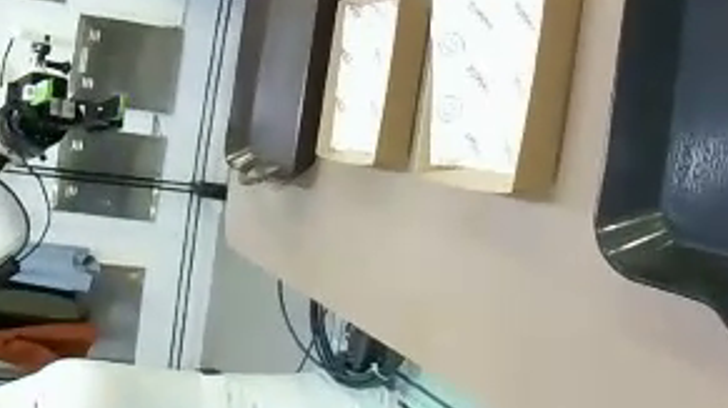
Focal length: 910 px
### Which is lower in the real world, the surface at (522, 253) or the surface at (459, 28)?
surface at (522, 253)

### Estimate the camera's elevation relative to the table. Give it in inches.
11.9

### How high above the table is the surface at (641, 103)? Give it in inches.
0.7

